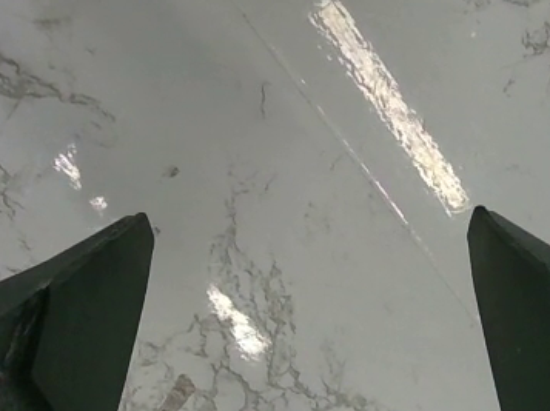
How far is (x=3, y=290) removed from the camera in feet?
0.334

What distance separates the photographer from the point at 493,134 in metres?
0.230

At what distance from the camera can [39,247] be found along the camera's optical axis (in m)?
0.213

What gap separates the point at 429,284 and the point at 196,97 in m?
0.121

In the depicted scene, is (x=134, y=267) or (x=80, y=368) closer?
(x=80, y=368)

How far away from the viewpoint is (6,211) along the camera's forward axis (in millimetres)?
207

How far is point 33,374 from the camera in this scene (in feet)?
0.307

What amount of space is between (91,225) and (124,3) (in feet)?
0.250

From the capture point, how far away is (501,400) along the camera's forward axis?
12.9 centimetres

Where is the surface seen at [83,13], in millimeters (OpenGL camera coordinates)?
(-60, 61, -190)

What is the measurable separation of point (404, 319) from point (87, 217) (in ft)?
0.430

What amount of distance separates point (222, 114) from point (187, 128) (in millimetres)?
13

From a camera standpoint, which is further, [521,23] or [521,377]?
[521,23]

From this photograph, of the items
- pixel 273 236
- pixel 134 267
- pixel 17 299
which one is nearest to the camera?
pixel 17 299

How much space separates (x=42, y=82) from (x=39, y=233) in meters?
0.052

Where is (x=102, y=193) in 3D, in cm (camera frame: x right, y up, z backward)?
(-5.9, 0.5, -21.1)

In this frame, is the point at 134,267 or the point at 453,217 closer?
the point at 134,267

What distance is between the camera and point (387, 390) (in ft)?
0.857

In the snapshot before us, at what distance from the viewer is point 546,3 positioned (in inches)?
8.50

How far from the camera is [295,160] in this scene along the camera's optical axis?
21.9cm

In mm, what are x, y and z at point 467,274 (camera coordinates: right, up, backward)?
(80, -29, -250)

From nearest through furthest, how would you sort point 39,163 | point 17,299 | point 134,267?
point 17,299 < point 134,267 < point 39,163
